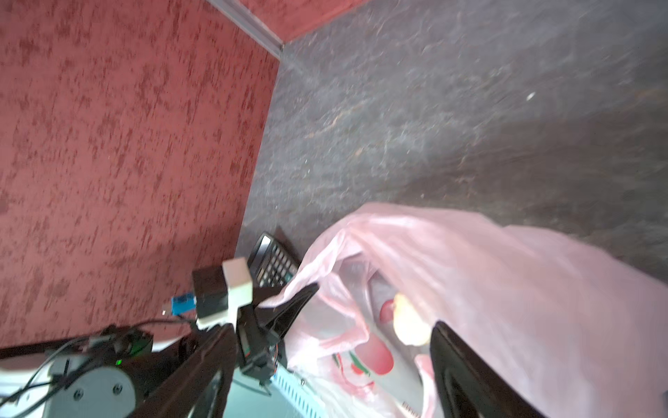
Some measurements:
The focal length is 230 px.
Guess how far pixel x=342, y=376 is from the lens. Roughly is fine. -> about 29 centimeters
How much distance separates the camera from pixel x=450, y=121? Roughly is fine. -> about 37 centimeters
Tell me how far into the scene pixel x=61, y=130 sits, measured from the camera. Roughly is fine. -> about 48 centimeters
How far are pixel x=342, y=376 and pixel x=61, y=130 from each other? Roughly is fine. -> about 69 centimeters
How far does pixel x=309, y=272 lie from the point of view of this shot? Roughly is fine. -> about 27 centimeters
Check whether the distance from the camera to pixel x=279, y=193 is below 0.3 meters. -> nope
